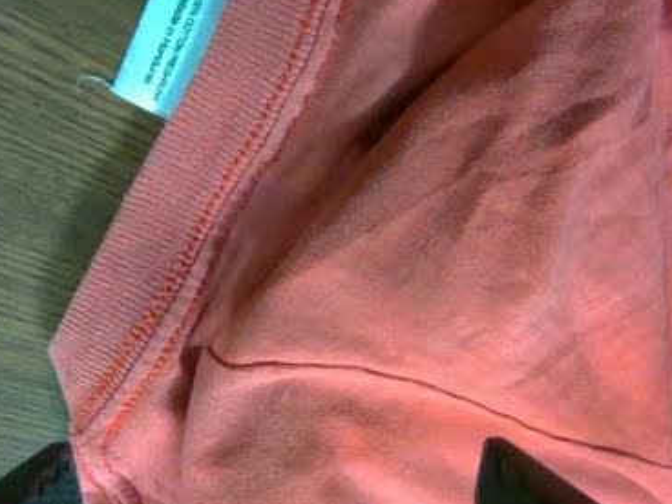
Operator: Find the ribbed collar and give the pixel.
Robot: <190, 223>
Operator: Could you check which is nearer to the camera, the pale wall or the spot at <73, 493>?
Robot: I can't answer that: there isn't a pale wall in the photo.
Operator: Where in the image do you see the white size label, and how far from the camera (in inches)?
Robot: <176, 22>, 4.7 in
